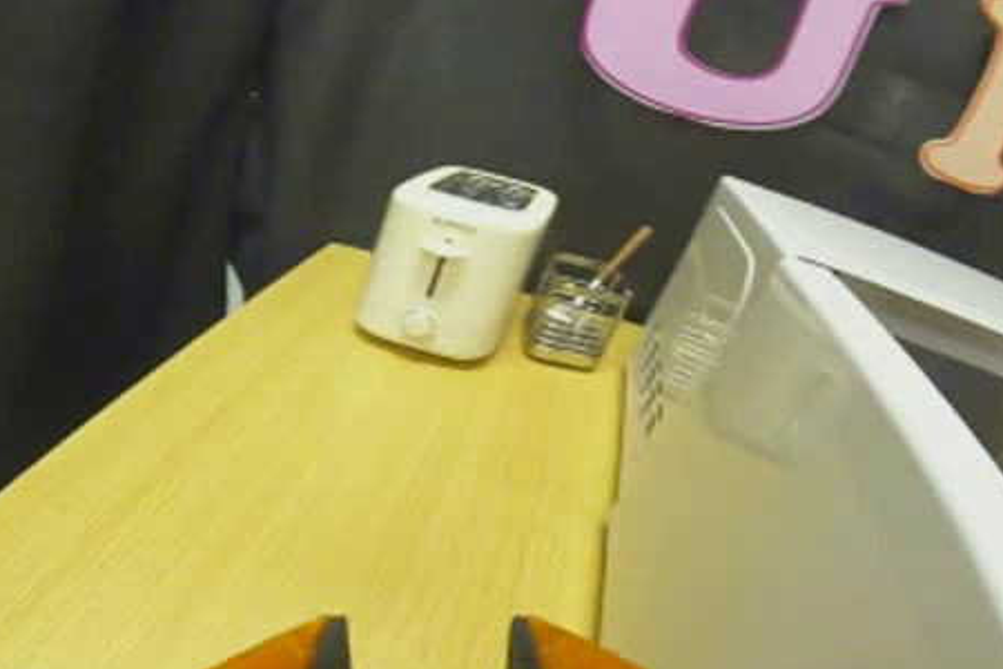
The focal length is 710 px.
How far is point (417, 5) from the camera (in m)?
0.664
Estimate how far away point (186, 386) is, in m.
0.491
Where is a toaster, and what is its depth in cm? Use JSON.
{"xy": [453, 262], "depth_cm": 55.8}
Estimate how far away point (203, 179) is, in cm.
71.8
